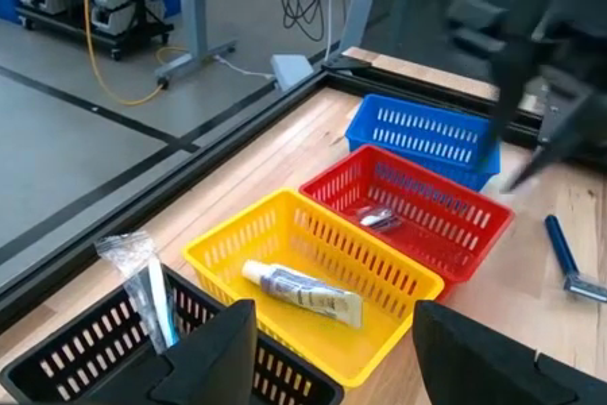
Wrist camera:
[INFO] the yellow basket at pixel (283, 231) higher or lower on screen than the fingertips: Higher
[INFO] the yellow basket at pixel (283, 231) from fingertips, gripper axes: Left by 0.9 in, down by 2.4 in, forward by 10.3 in
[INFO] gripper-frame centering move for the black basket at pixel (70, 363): Left by 5.8 in, down by 4.0 in
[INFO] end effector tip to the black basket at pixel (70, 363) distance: 8.6 in
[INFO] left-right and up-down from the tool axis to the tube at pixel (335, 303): Right by 0.7 in, down by 3.7 in
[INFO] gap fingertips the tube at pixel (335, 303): 8.6 in
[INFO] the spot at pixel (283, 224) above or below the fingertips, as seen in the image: Above
